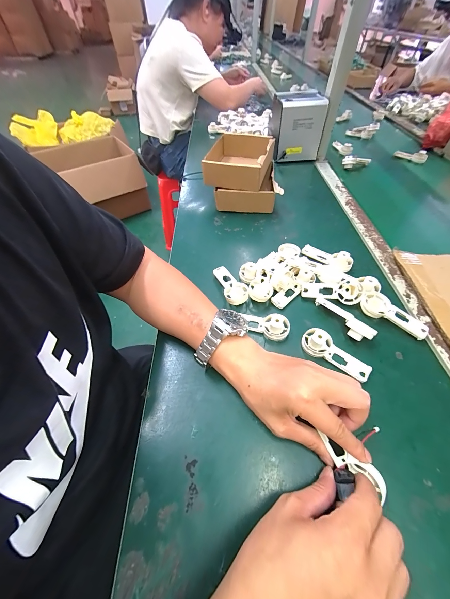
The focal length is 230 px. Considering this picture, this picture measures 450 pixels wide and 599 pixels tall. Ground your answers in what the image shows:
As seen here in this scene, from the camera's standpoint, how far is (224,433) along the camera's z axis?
0.274 meters

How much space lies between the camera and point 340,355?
319mm

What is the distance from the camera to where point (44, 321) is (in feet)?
0.721

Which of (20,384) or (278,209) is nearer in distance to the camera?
(20,384)

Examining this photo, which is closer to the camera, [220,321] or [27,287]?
[27,287]

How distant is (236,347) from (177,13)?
1.330 meters

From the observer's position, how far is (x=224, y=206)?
548 mm

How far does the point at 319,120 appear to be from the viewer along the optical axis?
0.628m

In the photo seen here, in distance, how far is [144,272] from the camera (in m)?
0.341

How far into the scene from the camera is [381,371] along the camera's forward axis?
0.307 metres

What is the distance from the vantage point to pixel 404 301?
0.375 metres

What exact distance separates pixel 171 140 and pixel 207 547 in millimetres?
1362

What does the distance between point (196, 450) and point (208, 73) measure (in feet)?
4.129

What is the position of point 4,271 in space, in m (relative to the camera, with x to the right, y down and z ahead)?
(-0.173, -0.022, 0.184)

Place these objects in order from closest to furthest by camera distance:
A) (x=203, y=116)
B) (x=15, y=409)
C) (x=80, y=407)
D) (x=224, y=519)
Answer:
(x=15, y=409) < (x=224, y=519) < (x=80, y=407) < (x=203, y=116)

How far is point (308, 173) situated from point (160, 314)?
633 millimetres

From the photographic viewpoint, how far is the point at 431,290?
14.53 inches

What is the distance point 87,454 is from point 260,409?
22.3 cm

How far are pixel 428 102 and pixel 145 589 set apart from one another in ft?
5.474

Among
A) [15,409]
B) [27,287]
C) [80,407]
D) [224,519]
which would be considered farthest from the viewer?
[80,407]

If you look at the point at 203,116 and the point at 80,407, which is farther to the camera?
the point at 203,116

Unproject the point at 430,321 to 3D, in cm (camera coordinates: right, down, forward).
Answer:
(31.7, 3.4, 34.8)

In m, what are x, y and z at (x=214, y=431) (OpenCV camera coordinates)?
(-0.012, 0.159, 0.276)
